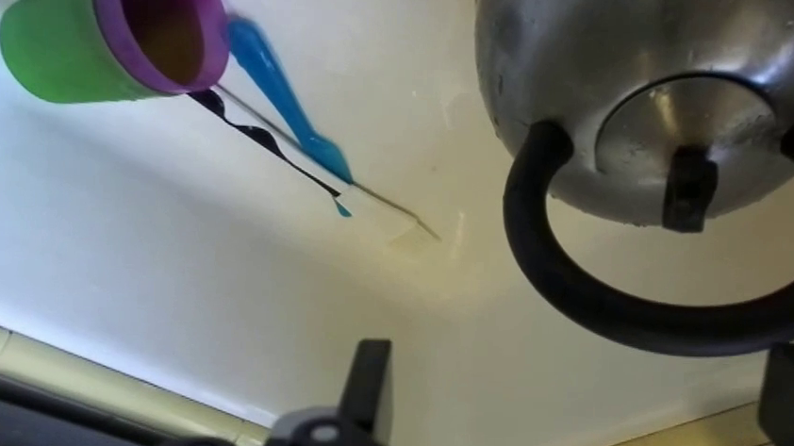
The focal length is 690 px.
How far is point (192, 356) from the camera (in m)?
0.461
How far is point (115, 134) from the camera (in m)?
0.453
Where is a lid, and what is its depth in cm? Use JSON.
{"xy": [669, 119], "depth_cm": 27.6}
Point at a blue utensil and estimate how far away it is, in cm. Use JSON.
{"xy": [276, 82], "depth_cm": 43.5}
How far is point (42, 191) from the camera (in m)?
0.421
